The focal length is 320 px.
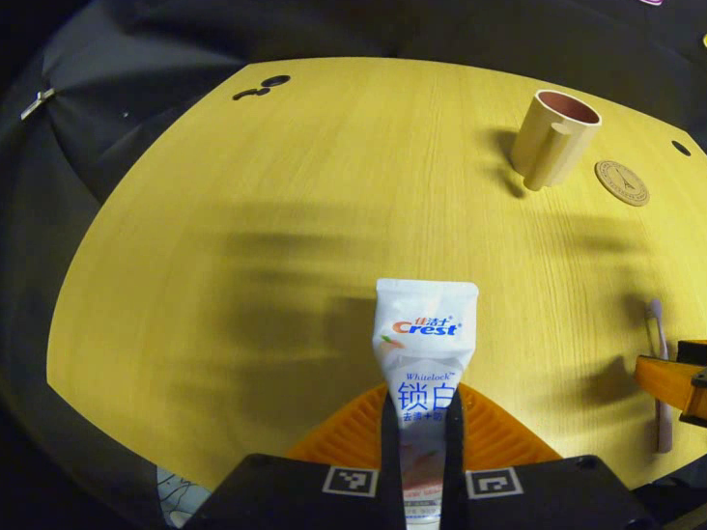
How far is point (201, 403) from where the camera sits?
8.42 inches

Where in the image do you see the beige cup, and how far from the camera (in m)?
[550,137], 0.202 m

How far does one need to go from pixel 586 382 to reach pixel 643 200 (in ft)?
1.00

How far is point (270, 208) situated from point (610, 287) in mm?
351

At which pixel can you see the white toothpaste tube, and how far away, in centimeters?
[424, 335], 13.0 centimeters

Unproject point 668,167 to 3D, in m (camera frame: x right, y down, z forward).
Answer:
(0.540, -0.201, 0.301)

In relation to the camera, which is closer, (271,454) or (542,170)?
(271,454)

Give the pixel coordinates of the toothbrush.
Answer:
(664,430)

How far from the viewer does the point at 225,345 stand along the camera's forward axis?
23.7 centimetres

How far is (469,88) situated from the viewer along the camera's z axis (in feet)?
1.31

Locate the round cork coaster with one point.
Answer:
(621,182)

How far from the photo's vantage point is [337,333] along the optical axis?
0.766ft

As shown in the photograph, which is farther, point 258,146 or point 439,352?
point 258,146

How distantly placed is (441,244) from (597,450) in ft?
0.84

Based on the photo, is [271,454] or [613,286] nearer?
[271,454]

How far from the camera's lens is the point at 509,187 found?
0.951 ft

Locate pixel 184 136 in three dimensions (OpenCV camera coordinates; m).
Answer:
(-0.276, -0.215, 0.392)

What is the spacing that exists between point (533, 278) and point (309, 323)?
0.643 feet

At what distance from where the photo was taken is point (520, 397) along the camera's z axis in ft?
0.62

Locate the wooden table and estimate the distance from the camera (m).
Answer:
[273,219], 0.294 m

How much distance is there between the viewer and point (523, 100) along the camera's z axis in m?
0.38

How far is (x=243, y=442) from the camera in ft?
0.64
